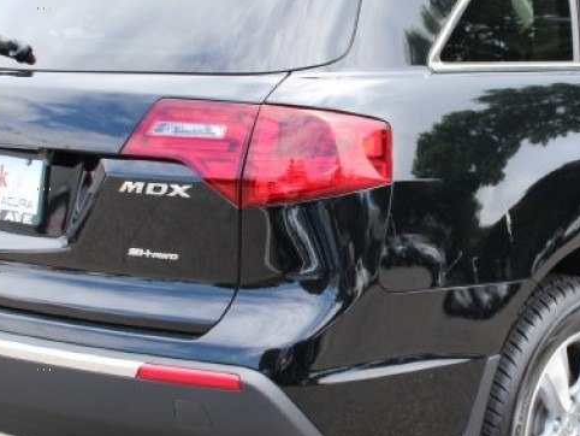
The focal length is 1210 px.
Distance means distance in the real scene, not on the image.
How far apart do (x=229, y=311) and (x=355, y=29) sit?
693 mm

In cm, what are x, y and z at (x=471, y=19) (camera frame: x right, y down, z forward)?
(44, -48, 291)

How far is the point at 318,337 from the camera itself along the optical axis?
2538 mm

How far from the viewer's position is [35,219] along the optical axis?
2872 mm

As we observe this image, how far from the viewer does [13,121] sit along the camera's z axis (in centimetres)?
292

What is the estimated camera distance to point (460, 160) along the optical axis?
2.72m

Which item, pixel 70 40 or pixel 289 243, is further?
pixel 70 40

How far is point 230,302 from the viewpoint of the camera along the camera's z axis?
2589mm

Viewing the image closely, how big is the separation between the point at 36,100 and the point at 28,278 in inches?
16.3

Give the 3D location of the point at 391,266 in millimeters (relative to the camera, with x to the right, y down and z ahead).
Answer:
(219, 105, 2608)

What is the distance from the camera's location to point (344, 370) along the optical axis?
102 inches

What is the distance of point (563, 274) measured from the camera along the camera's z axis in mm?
3109

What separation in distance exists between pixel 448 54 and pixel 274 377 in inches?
34.5

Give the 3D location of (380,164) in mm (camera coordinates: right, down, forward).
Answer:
(195, -115, 2606)

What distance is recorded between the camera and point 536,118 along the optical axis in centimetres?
291

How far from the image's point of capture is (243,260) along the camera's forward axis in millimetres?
2587

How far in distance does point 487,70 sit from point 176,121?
77cm

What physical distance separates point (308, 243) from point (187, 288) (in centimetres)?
29

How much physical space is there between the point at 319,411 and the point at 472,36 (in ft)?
3.24
